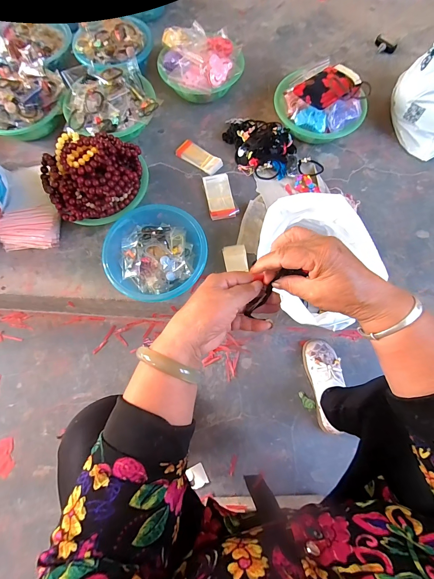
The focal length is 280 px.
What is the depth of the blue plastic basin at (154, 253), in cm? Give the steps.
Endpoints: (101, 253), (207, 253)
Physical size ≈ 24.7 cm
Apparent size = 207 − 101 = 106 px
Distance from the camera = focal length × physical size / apparent size = 280 × 24.7 / 106 = 65.2 cm
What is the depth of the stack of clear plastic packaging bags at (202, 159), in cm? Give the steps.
Endpoints: (179, 145), (219, 169)
Physical size ≈ 12.7 cm
Apparent size = √((219 − 179)² + (169 − 145)²) = 47 px
Distance from the camera = focal length × physical size / apparent size = 280 × 12.7 / 47 = 75.7 cm
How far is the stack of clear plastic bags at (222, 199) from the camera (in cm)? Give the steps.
Endpoints: (215, 174), (224, 219)
Physical size ≈ 11.7 cm
Apparent size = √((224 − 215)² + (219 − 174)²) = 46 px
Distance from the camera = focal length × physical size / apparent size = 280 × 11.7 / 46 = 71.2 cm
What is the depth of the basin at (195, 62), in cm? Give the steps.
Endpoints: (156, 62), (244, 62)
Physical size ≈ 25.4 cm
Apparent size = 244 − 156 = 88 px
Distance from the camera = focal length × physical size / apparent size = 280 × 25.4 / 88 = 80.8 cm
